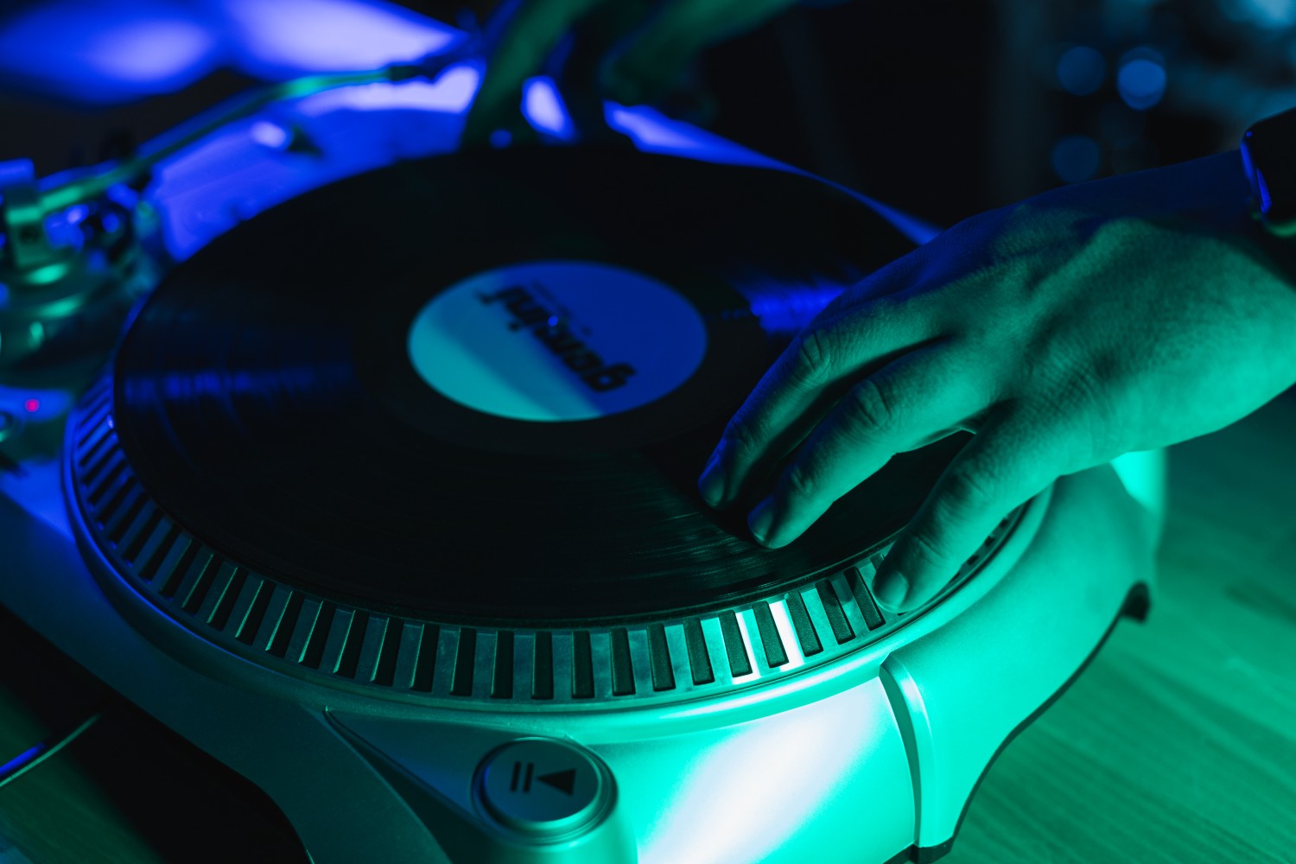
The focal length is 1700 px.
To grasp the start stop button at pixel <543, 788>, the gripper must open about 0.04 meters.
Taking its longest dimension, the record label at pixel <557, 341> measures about 0.10 meters.
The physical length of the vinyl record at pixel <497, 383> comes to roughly 0.28 meters.
